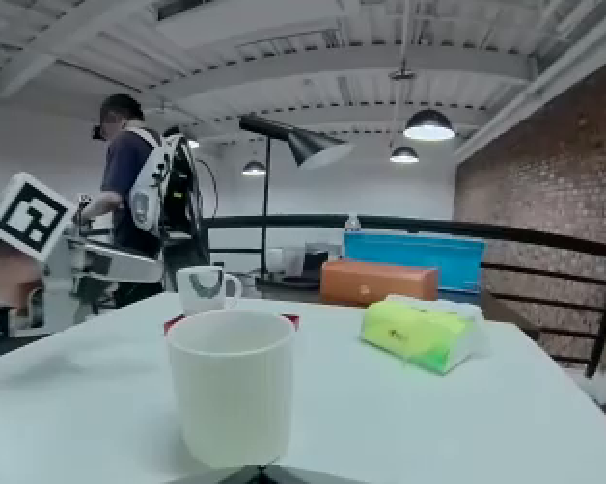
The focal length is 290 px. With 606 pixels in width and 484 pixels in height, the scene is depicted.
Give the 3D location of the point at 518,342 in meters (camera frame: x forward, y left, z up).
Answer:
(0.415, -0.359, -0.142)

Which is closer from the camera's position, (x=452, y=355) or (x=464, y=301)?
(x=452, y=355)

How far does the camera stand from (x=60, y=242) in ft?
0.788

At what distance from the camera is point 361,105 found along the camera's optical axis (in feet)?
16.879

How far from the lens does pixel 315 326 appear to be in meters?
0.466

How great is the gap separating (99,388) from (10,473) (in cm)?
13.8

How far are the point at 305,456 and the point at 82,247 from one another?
293 millimetres

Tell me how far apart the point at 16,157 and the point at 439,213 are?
6.981m

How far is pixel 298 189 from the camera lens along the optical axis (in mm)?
6229

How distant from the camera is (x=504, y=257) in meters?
3.595

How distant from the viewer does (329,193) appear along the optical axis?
616.8cm

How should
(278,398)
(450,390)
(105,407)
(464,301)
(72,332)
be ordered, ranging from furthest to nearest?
(464,301)
(72,332)
(450,390)
(105,407)
(278,398)

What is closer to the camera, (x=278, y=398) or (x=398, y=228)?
(x=278, y=398)

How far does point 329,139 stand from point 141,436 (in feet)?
2.417

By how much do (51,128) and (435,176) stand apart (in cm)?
653.8

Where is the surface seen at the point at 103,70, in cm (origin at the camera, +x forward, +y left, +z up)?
(329.1, 248.9, 245.2)

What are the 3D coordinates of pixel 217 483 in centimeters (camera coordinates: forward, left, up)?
(7.2, 2.7, -7.9)

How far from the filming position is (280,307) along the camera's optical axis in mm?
580

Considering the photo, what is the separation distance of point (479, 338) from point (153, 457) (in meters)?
0.403

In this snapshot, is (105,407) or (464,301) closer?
(105,407)

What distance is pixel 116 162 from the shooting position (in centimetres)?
109.2

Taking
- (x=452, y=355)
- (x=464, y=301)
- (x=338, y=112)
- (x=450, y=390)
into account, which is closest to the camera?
(x=450, y=390)

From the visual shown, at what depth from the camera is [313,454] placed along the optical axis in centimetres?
18.0
